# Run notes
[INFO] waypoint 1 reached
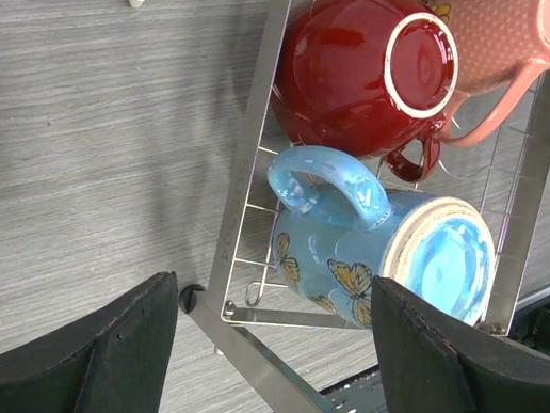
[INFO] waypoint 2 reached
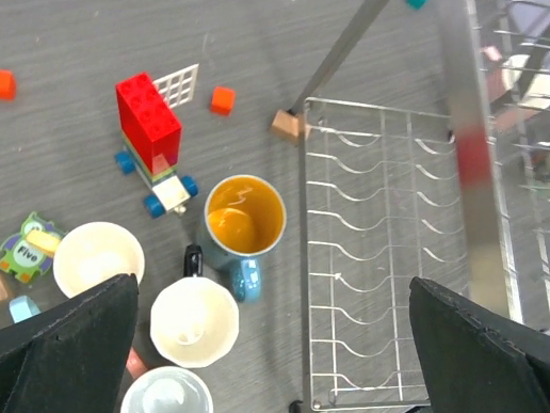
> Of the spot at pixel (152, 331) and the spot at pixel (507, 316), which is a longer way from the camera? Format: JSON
{"estimate": "spot at pixel (152, 331)"}
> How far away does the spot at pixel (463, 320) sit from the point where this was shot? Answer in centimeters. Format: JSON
{"estimate_cm": 10.3}
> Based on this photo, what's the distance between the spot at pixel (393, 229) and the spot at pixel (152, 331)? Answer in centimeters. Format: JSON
{"estimate_cm": 36.4}
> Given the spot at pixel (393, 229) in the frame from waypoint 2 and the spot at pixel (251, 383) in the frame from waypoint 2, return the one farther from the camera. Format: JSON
{"estimate": "spot at pixel (393, 229) in the frame from waypoint 2"}
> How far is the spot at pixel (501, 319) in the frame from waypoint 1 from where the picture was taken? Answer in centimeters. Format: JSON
{"estimate_cm": 41.7}
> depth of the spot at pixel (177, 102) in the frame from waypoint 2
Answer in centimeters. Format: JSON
{"estimate_cm": 51.9}
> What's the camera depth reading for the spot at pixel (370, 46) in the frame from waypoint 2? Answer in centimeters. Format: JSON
{"estimate_cm": 71.8}
